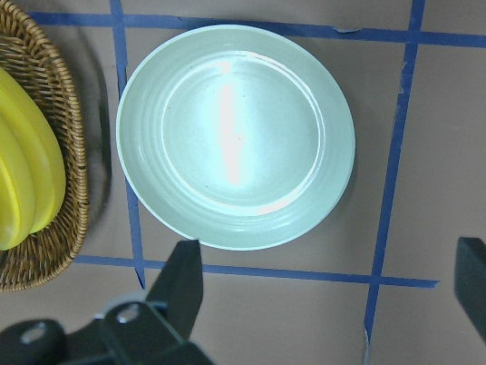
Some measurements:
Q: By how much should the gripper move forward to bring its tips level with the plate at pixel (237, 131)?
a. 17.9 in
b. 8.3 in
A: b
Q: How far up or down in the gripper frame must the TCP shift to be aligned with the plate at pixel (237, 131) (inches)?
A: up by 0.3 in
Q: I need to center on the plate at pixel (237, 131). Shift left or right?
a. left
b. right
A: a
